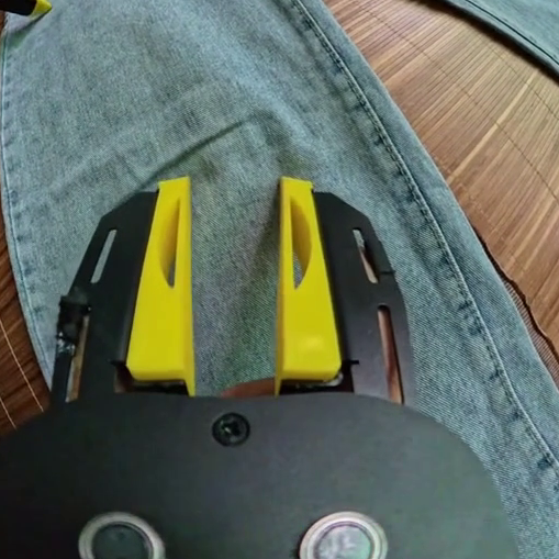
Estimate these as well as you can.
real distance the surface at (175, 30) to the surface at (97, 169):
111 mm
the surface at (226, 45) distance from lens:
149 mm
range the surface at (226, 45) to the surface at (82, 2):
173 mm
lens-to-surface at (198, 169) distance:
148 mm
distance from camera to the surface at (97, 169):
154 mm
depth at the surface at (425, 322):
145 mm
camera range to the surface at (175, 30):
150 mm
